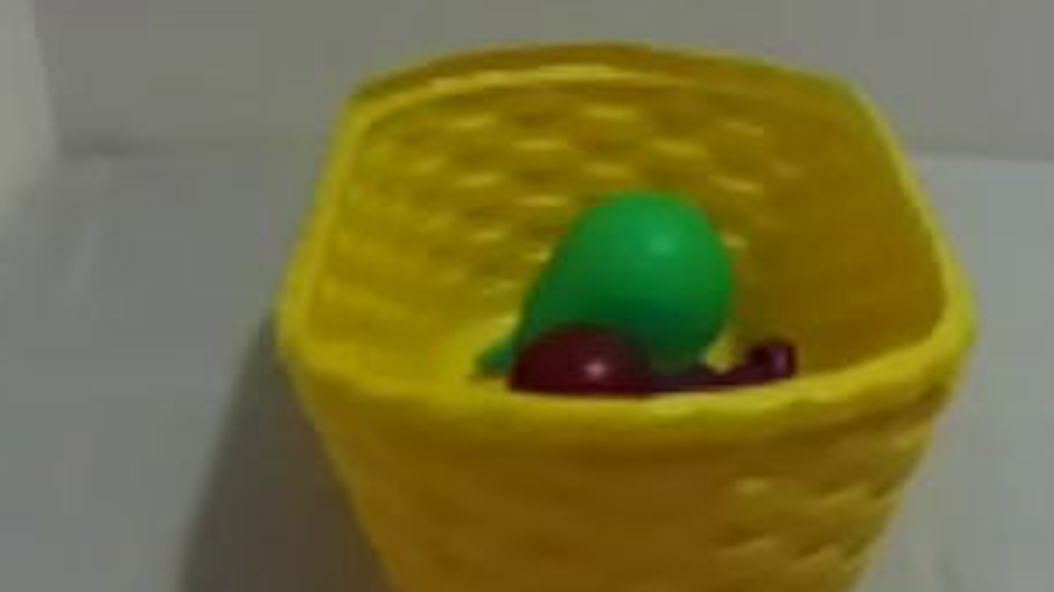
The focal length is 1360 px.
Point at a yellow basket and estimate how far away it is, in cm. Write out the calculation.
Pixel: (625, 537)
Edge pixels: (282, 308), (931, 416)
Apparent span = √((931 - 282)² + (416 - 308)²) = 658 px
True span ≈ 17.1 cm
Depth = focal length × true span / apparent span = 1360 × 17.1 / 658 = 35.3 cm
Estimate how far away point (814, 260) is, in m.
0.476
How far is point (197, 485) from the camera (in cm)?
47.7
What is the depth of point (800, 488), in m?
0.334
